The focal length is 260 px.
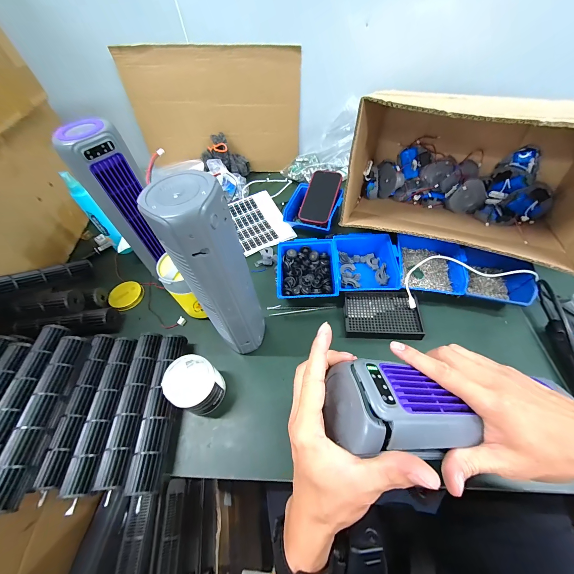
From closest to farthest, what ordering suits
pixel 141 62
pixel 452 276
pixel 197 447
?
pixel 197 447
pixel 452 276
pixel 141 62

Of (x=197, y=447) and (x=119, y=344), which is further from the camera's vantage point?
(x=119, y=344)

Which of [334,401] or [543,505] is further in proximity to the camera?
[543,505]

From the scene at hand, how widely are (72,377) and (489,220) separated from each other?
33.93 inches

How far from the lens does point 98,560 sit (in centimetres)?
74.3

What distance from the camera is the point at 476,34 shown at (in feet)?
3.392

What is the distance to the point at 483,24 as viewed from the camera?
1.007 metres

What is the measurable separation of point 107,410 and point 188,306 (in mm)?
204

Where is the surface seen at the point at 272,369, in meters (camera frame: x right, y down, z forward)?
(-0.026, 0.152, 0.474)

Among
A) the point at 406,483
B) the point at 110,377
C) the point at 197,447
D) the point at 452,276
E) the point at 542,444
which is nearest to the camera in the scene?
the point at 406,483

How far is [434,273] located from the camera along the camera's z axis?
0.533 metres

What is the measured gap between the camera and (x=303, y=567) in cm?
21.7

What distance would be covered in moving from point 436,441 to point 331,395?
103 millimetres

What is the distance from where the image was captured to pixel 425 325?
0.487 meters

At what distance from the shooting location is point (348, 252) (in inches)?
22.39

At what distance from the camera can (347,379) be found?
23.9 centimetres

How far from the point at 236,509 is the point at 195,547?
428mm

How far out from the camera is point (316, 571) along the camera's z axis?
219mm

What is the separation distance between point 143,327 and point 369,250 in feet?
1.657

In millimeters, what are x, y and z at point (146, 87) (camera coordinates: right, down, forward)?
(-366, -521, 675)

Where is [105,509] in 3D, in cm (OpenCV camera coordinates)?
(-57.4, 70.4, 82.0)

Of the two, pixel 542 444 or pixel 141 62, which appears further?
pixel 141 62

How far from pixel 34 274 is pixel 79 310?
117 mm
